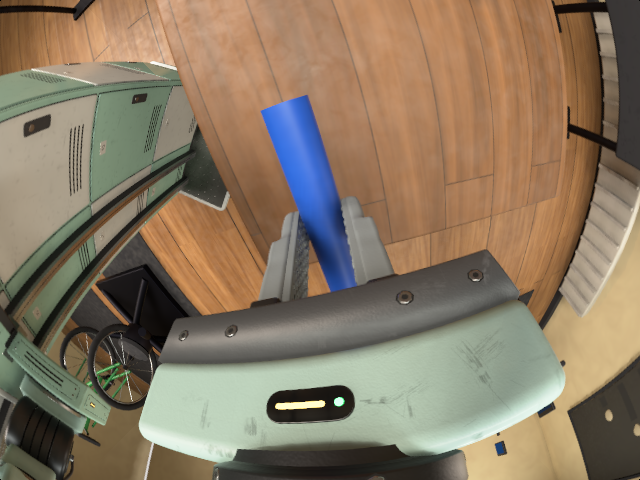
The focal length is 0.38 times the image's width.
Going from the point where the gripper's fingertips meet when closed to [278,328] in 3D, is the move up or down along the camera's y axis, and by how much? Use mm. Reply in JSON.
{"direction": "down", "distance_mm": 38}

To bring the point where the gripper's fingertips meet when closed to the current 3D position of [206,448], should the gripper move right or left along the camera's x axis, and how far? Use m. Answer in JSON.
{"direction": "left", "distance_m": 0.028}

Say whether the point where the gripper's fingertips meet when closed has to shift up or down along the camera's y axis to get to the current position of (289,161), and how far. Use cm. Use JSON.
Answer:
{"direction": "up", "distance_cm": 2.5}

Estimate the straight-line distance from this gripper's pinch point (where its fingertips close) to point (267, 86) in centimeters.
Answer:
27.9

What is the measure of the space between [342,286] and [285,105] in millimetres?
119

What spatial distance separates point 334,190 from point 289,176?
0.086ft

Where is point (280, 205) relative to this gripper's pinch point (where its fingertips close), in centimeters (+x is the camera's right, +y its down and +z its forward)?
(-7.3, -4.7, 26.9)

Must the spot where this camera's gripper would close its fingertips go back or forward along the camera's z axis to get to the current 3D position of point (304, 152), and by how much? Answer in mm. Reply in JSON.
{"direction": "back", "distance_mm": 39}

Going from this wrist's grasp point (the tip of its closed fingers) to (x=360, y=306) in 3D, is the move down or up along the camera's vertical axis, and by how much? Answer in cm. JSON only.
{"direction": "down", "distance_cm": 3.1}

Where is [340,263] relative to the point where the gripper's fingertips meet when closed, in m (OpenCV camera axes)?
(0.010, 0.029, 0.000)

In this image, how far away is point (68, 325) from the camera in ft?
7.633

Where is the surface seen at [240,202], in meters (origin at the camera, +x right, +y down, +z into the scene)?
(-0.144, -0.068, 0.415)

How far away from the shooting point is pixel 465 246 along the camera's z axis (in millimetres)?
1467

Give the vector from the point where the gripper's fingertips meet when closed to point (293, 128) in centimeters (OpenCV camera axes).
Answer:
(-1.5, -3.9, -4.7)

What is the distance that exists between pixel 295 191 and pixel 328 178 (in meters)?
0.019

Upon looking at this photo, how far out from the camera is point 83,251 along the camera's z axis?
402 millimetres

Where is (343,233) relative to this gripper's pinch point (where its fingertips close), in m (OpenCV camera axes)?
(0.011, 0.010, -0.008)

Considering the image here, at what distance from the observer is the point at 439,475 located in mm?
23

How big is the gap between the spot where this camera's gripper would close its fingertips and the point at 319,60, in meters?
0.284

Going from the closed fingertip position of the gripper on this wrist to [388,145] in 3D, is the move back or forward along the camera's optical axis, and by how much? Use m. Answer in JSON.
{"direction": "forward", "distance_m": 0.210}
